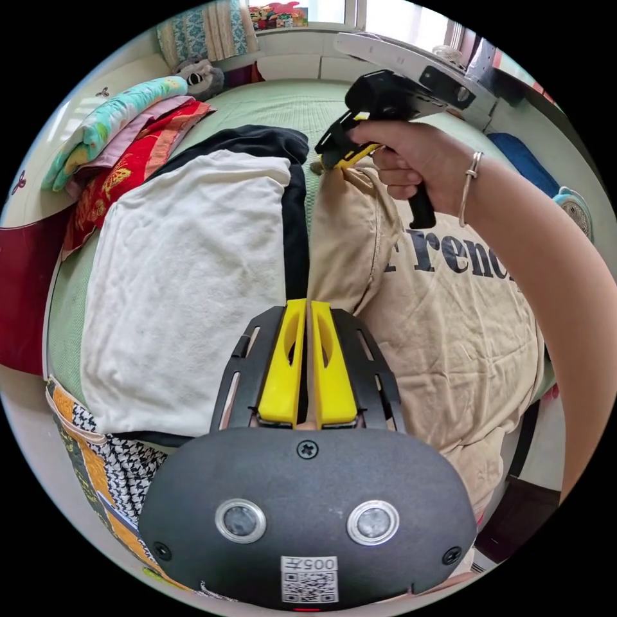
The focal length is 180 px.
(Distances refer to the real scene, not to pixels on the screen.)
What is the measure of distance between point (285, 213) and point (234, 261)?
0.273ft

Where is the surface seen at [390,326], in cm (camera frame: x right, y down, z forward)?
(10.7, 1.7, 22.7)

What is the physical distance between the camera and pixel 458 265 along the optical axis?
0.798 ft

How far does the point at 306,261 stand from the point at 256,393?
0.535ft

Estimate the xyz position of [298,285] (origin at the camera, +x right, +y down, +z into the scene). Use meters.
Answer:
(-0.014, -0.031, 0.195)

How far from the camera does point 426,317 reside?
22.6cm

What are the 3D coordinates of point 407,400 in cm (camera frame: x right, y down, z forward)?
(13.1, 11.8, 20.7)

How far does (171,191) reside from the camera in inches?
6.64

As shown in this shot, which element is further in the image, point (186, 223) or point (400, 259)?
point (400, 259)

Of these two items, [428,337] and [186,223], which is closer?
[186,223]

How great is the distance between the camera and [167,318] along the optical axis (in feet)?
0.520

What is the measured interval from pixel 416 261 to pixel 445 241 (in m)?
0.089

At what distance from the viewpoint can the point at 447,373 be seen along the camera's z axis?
0.208 meters

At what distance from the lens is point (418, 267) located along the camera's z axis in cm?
23.9

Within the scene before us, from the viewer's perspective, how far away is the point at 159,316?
157 mm

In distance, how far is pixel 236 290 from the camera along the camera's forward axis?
173 millimetres

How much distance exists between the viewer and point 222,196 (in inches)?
6.62

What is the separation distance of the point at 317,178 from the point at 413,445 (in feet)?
1.084

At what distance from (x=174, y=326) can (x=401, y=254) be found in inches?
12.23

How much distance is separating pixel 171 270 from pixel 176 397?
0.474 ft

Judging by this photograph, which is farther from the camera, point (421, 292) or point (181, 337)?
point (421, 292)
